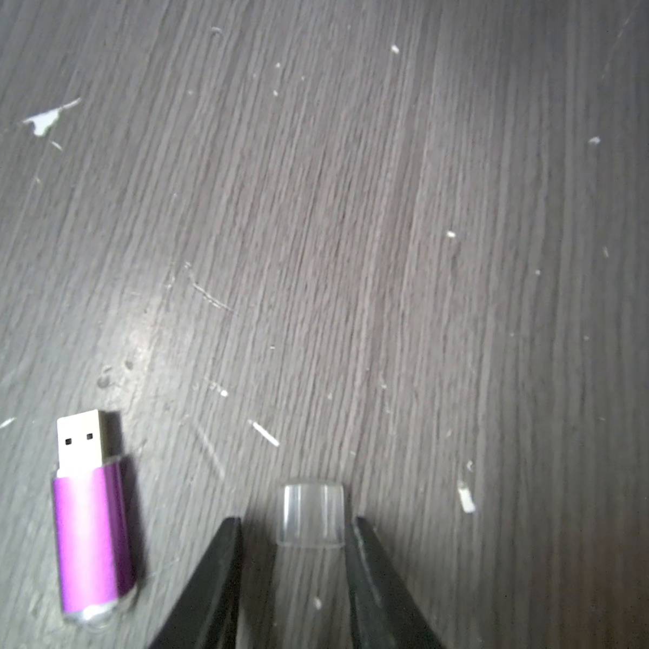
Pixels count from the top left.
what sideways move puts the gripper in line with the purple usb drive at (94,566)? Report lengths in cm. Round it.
left 5

